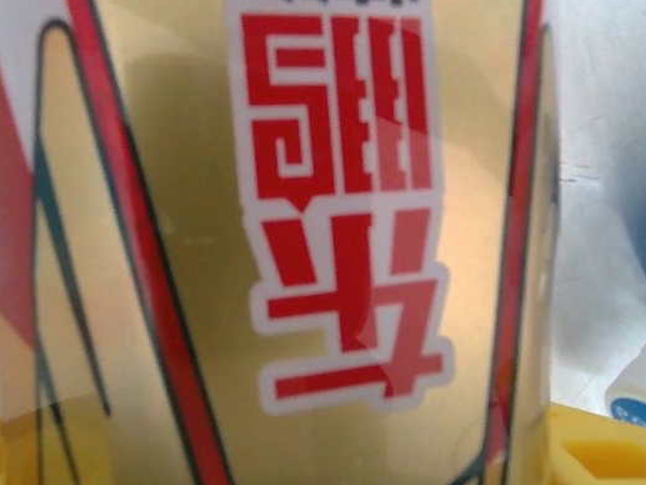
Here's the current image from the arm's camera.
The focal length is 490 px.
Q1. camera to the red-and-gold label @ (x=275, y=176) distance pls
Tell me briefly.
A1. Maybe 4.6 cm.

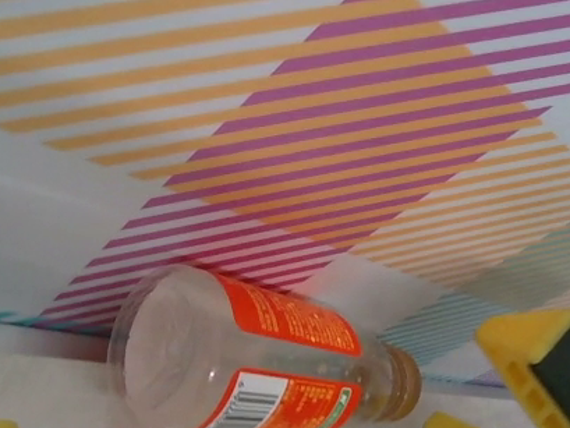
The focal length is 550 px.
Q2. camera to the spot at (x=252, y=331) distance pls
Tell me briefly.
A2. Maybe 17.9 cm.

